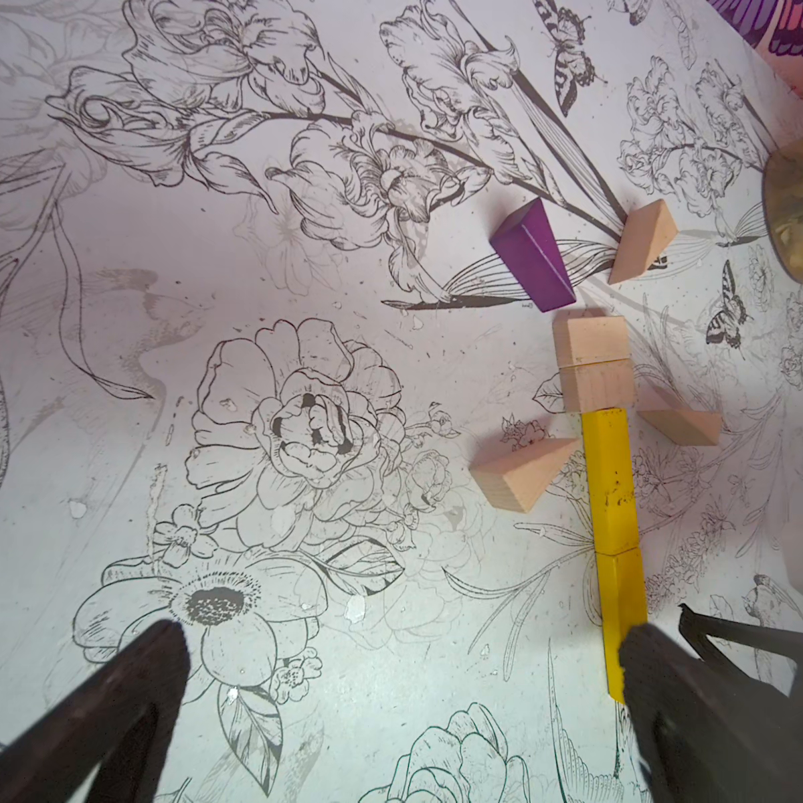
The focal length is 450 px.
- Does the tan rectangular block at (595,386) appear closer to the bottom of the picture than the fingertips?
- No
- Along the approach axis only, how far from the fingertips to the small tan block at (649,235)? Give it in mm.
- 281 millimetres
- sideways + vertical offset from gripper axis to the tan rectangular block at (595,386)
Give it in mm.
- Right: 127 millimetres, then down: 45 millimetres
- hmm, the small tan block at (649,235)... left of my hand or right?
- Right
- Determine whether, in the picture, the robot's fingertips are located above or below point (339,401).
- Below
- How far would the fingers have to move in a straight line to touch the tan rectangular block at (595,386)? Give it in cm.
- 25 centimetres
